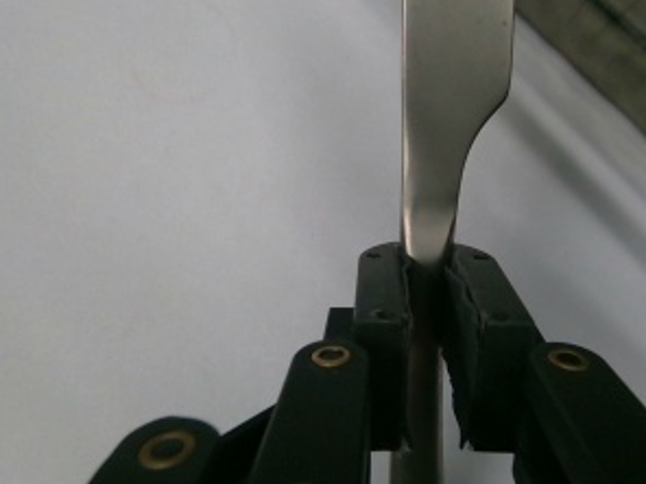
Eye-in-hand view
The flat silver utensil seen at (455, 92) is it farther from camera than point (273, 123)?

No.

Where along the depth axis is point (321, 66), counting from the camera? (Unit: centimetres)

16.4 centimetres.

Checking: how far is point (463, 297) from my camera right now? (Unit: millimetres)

76 millimetres.

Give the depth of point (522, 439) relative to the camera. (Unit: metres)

0.066 metres.

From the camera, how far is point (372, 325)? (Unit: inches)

2.8 inches.

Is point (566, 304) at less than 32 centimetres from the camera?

Yes.

